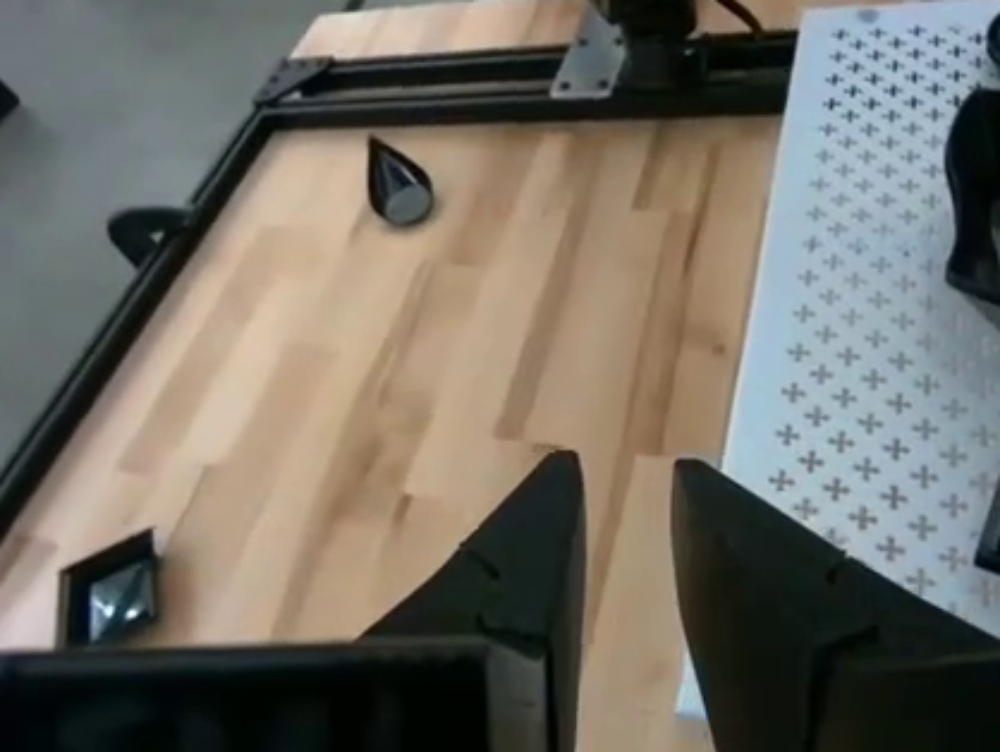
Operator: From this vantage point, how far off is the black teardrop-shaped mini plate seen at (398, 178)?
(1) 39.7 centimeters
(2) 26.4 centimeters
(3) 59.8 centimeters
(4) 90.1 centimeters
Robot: 3
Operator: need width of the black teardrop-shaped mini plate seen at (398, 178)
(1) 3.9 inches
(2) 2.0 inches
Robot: 2
